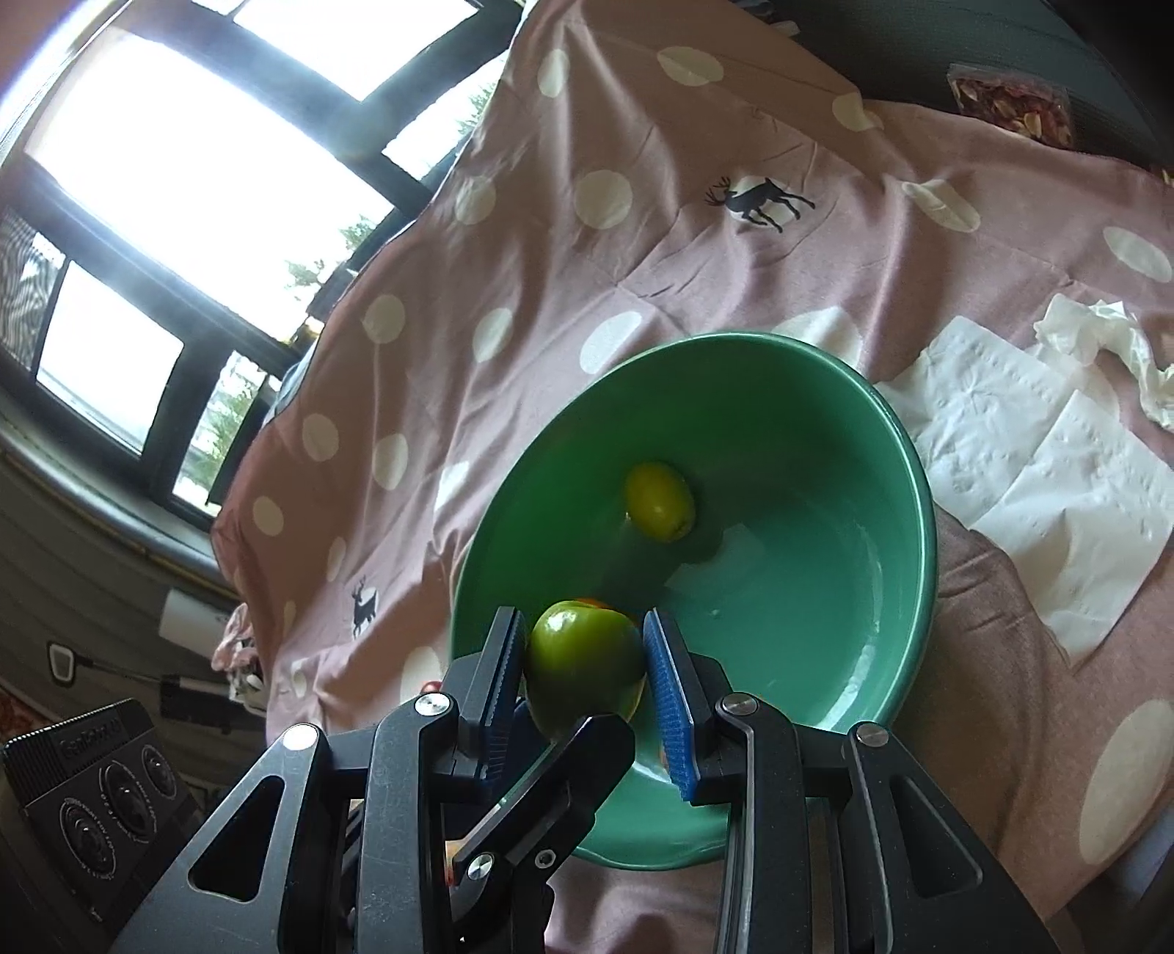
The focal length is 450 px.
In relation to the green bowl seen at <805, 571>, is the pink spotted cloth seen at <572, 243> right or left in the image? left
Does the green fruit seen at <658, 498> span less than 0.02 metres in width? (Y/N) N
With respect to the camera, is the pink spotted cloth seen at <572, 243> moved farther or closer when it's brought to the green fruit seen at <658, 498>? closer
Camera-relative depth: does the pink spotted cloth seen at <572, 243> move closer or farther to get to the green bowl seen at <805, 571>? closer
